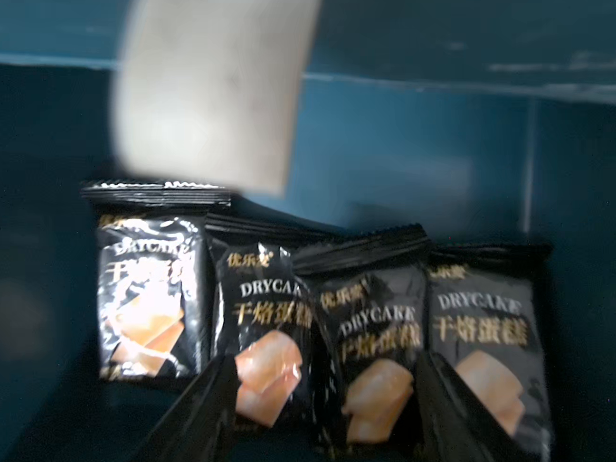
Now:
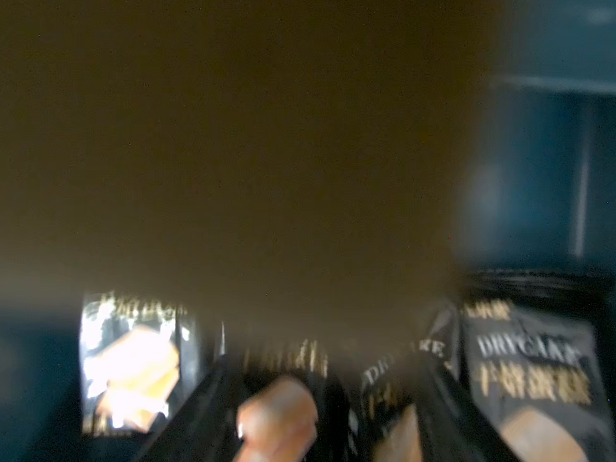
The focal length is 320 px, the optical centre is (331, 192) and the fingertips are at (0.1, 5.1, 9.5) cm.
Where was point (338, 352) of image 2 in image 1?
[319, 310]
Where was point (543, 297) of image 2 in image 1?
[493, 261]
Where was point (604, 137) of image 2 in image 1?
[543, 129]
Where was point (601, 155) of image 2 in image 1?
[541, 143]
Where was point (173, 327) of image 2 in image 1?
[178, 284]
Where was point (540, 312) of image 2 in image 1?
[490, 273]
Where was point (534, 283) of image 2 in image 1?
[487, 252]
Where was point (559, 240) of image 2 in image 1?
[512, 216]
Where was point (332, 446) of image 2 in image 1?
[314, 386]
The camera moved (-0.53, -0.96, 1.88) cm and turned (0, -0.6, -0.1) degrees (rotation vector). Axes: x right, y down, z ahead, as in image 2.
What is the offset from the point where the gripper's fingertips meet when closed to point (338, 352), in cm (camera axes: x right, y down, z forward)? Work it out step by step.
Match in image 1: (319, 310)
Lens distortion: small
Corrected for the turn = (319, 310) rotated by (0, 0.6, 0.1) degrees = (322, 310)
Parallax in y = 310 − 352 = -42 px
Pixels from centre = 310 − 192 = 118 px
Depth = (focal length × move down − pixels from centre × move ahead) / parallax = (320 × (-0.96) − 118 × 1.88) / (-42) = (-307.2 − 221.84) / (-42) = -529.04 / (-42) = 12.6 cm
Right of the camera ≈ 0.3 cm
Down from the camera ≈ 5.9 cm
From the fingertips = (right, down, depth) − fingertips = (0.3, 5.9, 12.6) − (0.1, 5.1, 9.5) = (0.2, 0.8, 3.1) cm
If I closed now, would that point be between the fingertips? no
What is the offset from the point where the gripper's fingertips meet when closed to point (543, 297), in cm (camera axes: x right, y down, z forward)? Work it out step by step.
Match in image 1: (493, 261)
Lens distortion: small
Corrected for the turn = (493, 261) rotated by (0, 0.6, 0.1) degrees = (497, 262)
Parallax in x = 497 − 543 = -46 px
Pixels from centre = 497 − 331 = 166 px
Depth = (focal length × move right − pixels from centre × move ahead) / parallax = (320 × (-0.53) − 166 × 1.88) / (-46) = (-169.6 − 312.08) / (-46) = -481.68 / (-46) = 10.5 cm
Right of the camera ≈ 7.0 cm
Down from the camera ≈ 3.2 cm
From the fingertips = (right, down, depth) − fingertips = (7.0, 3.2, 10.5) − (0.1, 5.1, 9.5) = (6.9, -1.9, 1.0) cm
If I closed now, would that point be between the fingertips? no
